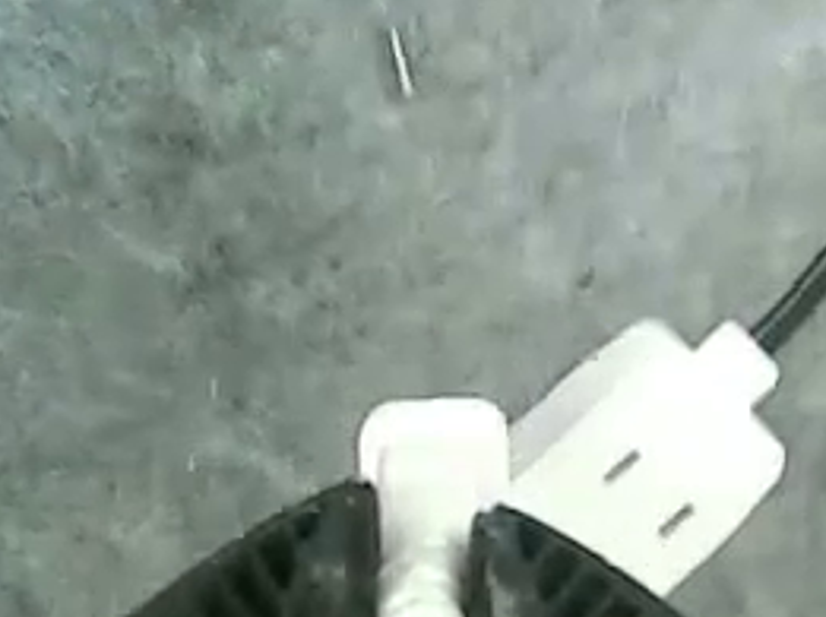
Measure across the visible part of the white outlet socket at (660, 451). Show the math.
Real span ≈ 3.3 cm
Edge pixels: (577, 368), (736, 527)
Apparent span = √((736 − 577)² + (527 − 368)²) = 225 px
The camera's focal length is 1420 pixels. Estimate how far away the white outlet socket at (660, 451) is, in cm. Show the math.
Depth = focal length × real span / apparent span = 1420 × 3.3 / 225 = 20.8 cm
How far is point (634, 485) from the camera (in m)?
0.207
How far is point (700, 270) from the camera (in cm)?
21.8
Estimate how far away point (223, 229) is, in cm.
20.6
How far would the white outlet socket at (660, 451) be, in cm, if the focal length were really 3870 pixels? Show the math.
Depth = focal length × real span / apparent span = 3870 × 3.3 / 225 = 56.8 cm
